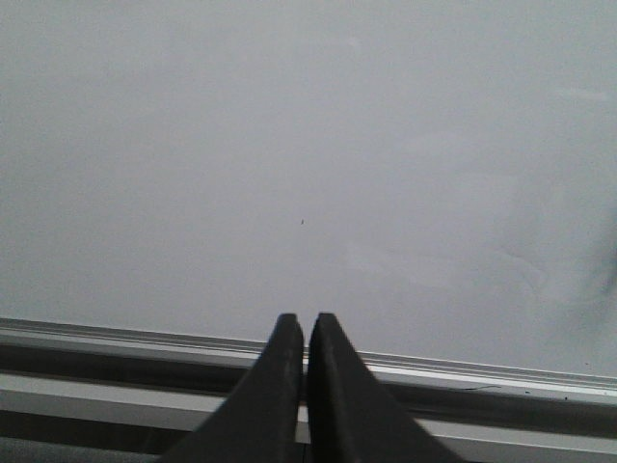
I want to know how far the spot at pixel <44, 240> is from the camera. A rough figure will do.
Its depth is about 297 mm.
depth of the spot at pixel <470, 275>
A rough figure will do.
I'd say 286 mm.
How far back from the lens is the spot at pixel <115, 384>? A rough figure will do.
Around 321 mm.
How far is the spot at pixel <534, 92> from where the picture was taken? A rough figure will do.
Its depth is about 251 mm.
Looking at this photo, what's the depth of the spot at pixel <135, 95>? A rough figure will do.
265 mm from the camera.
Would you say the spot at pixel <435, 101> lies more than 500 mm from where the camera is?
no
